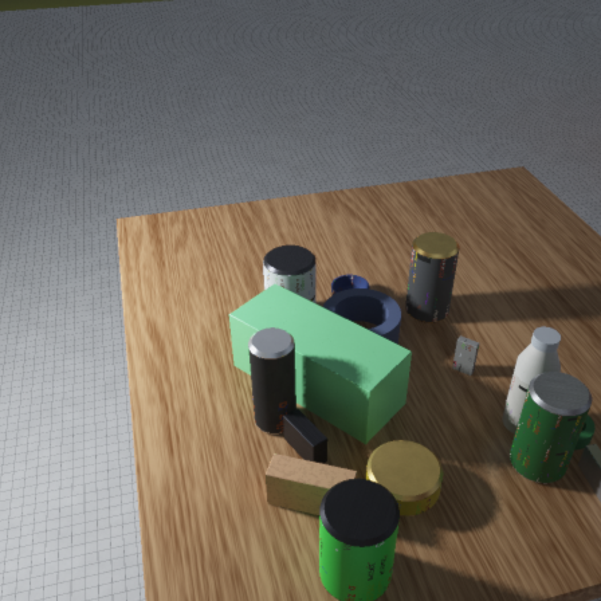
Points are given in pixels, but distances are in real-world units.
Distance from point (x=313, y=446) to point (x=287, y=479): 6.1 cm
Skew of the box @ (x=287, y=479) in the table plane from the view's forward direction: 73 degrees
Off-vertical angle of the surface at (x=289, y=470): 90 degrees
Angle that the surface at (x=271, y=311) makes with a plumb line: 90 degrees
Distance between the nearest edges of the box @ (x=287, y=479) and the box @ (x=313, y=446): 2.8 cm
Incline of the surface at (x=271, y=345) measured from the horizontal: 0 degrees
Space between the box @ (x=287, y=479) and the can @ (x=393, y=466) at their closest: 1.6 cm
